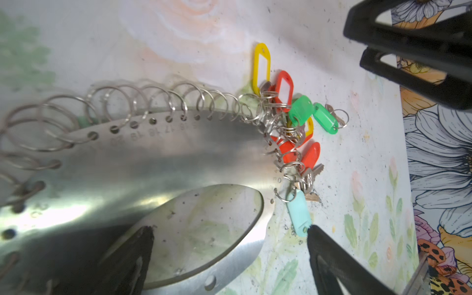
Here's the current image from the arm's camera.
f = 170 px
Q: Which direction in the picture, right or left, would the teal tag at pixel 297,214 travel if it were pushed directly toward the gripper?
A. right
B. left
A: B
Q: When handing tools across in bottom-to-top image order, which of the loose green-tagged key at pixel 325,117 or the teal tag at pixel 297,214 passes over first?
A. the loose green-tagged key
B. the teal tag
A: B
Q: If the photo were read like a map with north at the top, which of the teal tag at pixel 297,214 or the loose green-tagged key at pixel 325,117 would be further north?
A. the teal tag
B. the loose green-tagged key
A: B
